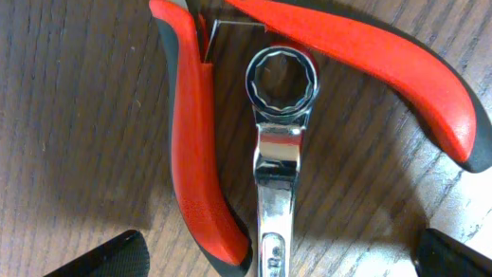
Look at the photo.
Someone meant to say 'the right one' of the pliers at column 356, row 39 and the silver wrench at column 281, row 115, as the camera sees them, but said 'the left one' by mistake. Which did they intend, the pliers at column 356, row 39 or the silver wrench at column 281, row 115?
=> The pliers.
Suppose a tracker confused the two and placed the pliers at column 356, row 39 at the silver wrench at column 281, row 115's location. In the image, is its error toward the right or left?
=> Left.
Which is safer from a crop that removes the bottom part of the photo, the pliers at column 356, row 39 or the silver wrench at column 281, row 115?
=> The pliers.
